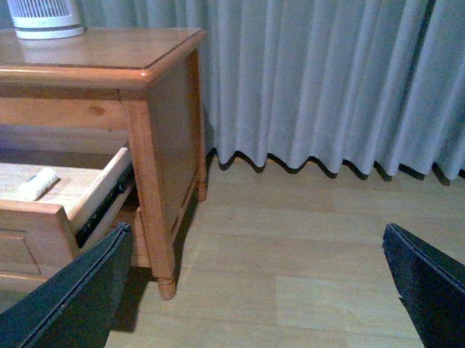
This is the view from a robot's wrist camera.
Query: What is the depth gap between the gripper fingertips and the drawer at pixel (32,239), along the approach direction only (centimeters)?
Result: 16.9
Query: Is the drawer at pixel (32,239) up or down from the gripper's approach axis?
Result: down
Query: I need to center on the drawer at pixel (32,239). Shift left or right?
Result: left
